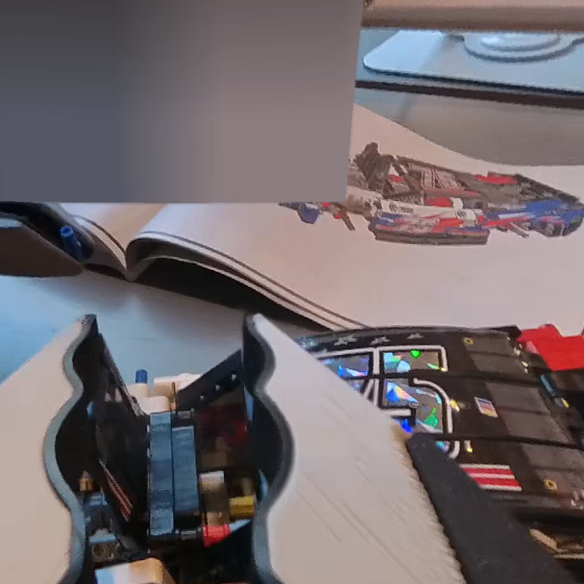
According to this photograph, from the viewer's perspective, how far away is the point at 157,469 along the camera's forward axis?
176mm

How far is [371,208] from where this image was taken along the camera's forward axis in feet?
1.236

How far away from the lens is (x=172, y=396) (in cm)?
21.3

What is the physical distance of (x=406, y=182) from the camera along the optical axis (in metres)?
0.404

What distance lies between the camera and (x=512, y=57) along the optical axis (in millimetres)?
577

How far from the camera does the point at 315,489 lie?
84mm

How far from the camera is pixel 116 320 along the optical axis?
1.035 feet
